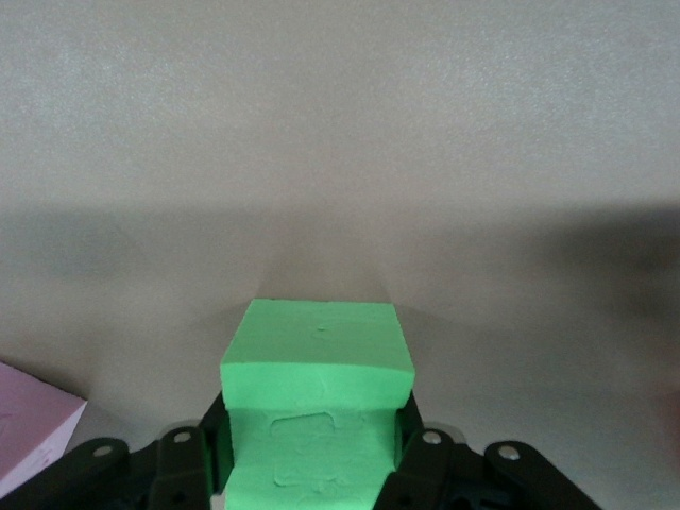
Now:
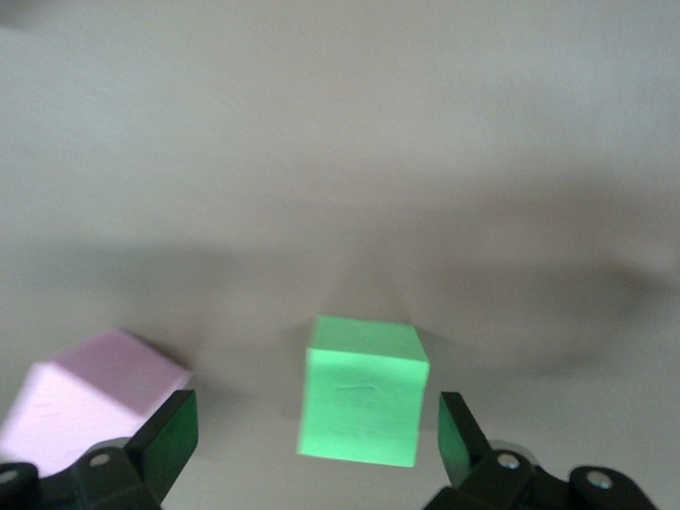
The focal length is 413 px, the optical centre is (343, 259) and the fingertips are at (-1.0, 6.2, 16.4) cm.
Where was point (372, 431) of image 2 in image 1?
[333, 480]
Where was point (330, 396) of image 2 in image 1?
[267, 433]
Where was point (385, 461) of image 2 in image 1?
out of view
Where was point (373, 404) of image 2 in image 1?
[332, 439]
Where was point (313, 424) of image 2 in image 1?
[245, 474]
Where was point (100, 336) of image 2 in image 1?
out of view
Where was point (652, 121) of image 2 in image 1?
out of view
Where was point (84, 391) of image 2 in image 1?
out of view
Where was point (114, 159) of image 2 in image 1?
out of view
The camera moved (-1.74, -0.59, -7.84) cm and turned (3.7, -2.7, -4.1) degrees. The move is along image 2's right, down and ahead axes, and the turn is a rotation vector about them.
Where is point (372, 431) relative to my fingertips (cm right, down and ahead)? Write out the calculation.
In image 1: (333, 480)
Lens distortion: small
Corrected for the turn = (333, 480) rotated by (-3.7, 2.7, 4.1) degrees = (335, 515)
Shift in y = 515 - 431 = 84 px
Pixels from centre = 515 - 259 = 256 px
Depth = (focal length * move down - pixels from centre * move ahead) / shift = (413 * (-0.59) - 256 * (-7.84)) / 84 = (-243.67 - (-2007.04)) / 84 = 1763.37 / 84 = 21.0 cm
Right of the camera = (x - centre x) * depth / focal length = (372 - 343) * 21.0 / 413 = 1.5 cm
Down from the camera = (y - centre y) * depth / focal length = (431 - 259) * 21.0 / 413 = 8.7 cm
From the fingertips = (right, down, depth) - fingertips = (1.5, 8.7, 21.0) - (-1.0, 6.2, 16.4) = (2.5, 2.5, 4.6) cm
Between the fingers? no
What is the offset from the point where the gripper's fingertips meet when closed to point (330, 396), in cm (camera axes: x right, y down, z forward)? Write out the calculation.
In image 1: (267, 433)
Lens distortion: small
Corrected for the turn = (267, 433) rotated by (-3.7, 2.7, 4.1) degrees = (272, 458)
Shift in y = 458 - 396 = 62 px
Pixels from centre = 458 - 259 = 199 px
Depth = (focal length * move down - pixels from centre * move ahead) / shift = (413 * (-0.59) - 199 * (-7.84)) / 62 = (-243.67 - (-1560.16)) / 62 = 1316.49 / 62 = 21.2 cm
Right of the camera = (x - centre x) * depth / focal length = (330 - 343) * 21.2 / 413 = -0.7 cm
Down from the camera = (y - centre y) * depth / focal length = (396 - 259) * 21.2 / 413 = 7.0 cm
From the fingertips = (right, down, depth) - fingertips = (-0.7, 7.0, 21.2) - (-1.0, 6.2, 16.4) = (0.3, 0.8, 4.8) cm
Between the fingers? no
